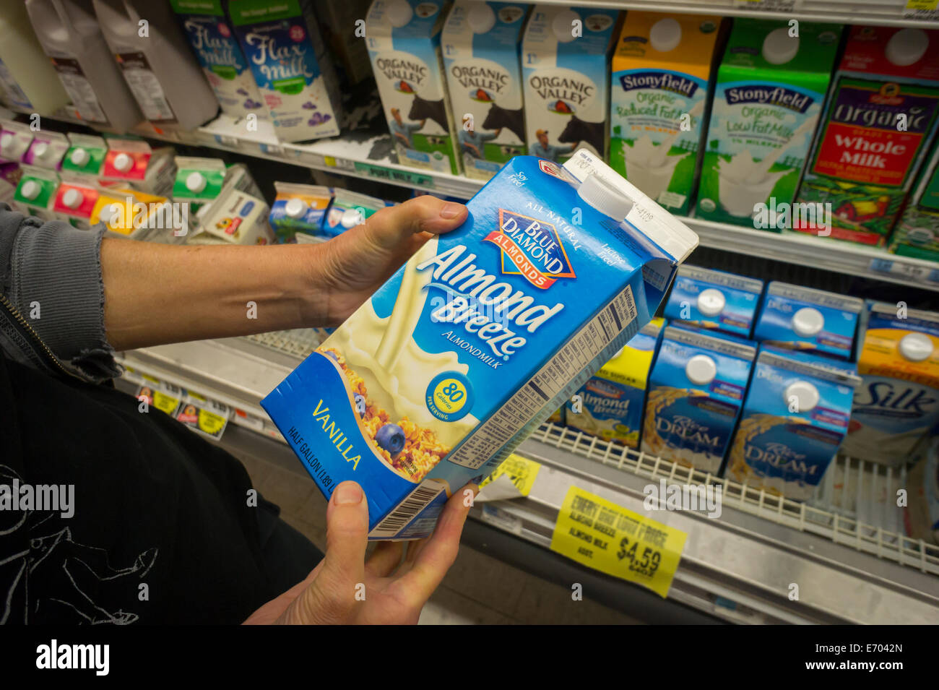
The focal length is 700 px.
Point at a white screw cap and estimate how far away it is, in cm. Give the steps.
Pixel: (604, 198)
Edges: (583, 182), (628, 213)
Span in the image = √((628 - 583)² + (213 - 182)²) = 55 px
True span ≈ 3.7 cm
Distance from the camera = focal length · true span / span in the image = 700 · 3.7 / 55 = 47.1 cm
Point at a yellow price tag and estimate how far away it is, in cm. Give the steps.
Pixel: (617, 541)
Edges: (557, 514), (677, 567)
Span in the image = √((677 - 557)² + (567 - 514)²) = 131 px
True span ≈ 12.3 cm
Distance from the camera = focal length · true span / span in the image = 700 · 12.3 / 131 = 65.7 cm
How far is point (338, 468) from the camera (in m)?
0.477
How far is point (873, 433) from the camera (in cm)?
68.6
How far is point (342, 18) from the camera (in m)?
0.805
